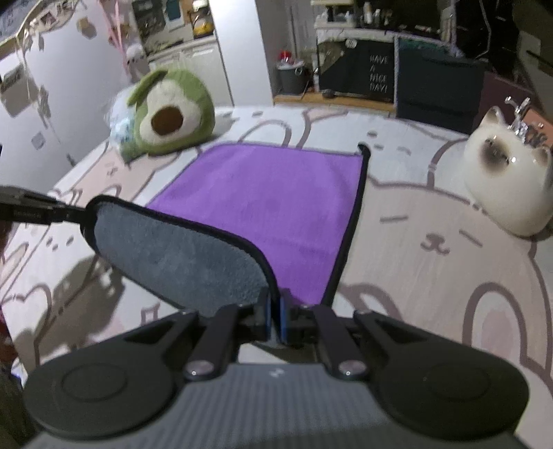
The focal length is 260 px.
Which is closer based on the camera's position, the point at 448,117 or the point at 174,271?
the point at 174,271

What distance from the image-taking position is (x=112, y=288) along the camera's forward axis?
0.267 metres

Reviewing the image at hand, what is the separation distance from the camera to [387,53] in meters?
1.376

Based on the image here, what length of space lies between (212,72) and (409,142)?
2.312 metres

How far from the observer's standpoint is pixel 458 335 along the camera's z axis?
0.174m

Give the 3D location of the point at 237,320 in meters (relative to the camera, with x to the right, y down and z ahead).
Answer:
(-0.014, 0.031, 0.090)

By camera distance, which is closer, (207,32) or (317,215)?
(317,215)

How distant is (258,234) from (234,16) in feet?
7.105

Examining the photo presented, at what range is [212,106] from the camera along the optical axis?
1.500 feet

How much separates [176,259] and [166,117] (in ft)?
1.222

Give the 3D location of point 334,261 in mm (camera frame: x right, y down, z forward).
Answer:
(57, 27, 247)

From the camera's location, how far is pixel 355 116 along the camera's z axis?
1.531ft

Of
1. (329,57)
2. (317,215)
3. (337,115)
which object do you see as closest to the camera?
(317,215)

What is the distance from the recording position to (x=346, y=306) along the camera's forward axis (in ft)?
0.714

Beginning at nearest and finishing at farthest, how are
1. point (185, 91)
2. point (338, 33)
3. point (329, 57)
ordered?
point (185, 91)
point (338, 33)
point (329, 57)

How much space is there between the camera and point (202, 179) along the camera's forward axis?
377mm

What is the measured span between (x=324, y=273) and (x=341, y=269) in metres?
0.018

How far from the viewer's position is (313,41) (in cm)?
184.2

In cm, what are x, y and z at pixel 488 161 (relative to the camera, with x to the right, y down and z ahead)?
(26.6, -9.1, 23.1)

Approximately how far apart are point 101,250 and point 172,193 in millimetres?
147

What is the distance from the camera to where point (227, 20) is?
153.6 cm

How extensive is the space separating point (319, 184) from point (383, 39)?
1.784 metres

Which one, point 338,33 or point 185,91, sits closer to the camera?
point 185,91
